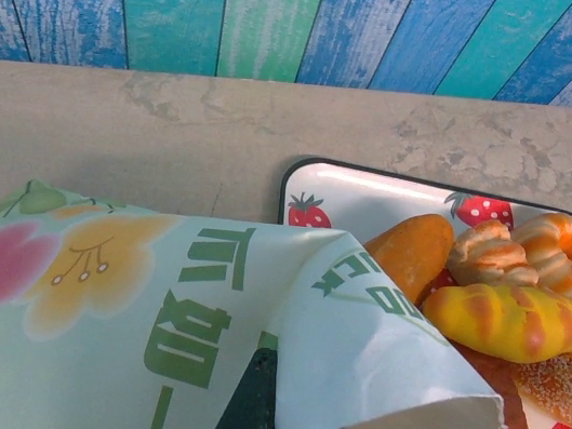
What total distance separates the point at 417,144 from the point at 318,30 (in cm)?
16.6

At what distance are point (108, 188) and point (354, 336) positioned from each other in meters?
0.329

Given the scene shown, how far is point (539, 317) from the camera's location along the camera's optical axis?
0.294 m

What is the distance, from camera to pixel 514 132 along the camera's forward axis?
53.8 centimetres

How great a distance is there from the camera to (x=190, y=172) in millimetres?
389

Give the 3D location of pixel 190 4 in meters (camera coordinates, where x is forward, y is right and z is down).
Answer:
(0.410, -0.092, -0.203)

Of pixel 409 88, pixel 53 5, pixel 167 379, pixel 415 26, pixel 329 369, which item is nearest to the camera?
pixel 329 369

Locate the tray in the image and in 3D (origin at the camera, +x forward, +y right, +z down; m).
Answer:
(382, 193), at (0.421, 0.095, -0.020)

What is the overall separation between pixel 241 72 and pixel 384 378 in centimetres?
45.9

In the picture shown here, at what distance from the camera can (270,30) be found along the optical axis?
17.59 inches

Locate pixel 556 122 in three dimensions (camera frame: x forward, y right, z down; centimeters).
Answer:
(57.3, 36.3, -12.3)

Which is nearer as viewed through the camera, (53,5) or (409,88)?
(53,5)

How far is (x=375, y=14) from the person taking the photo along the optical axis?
450 mm

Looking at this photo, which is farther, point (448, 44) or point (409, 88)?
point (409, 88)

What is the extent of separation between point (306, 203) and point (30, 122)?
0.260 meters

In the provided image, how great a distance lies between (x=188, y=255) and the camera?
139 millimetres

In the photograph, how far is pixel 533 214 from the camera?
455mm

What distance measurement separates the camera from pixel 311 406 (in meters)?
0.068
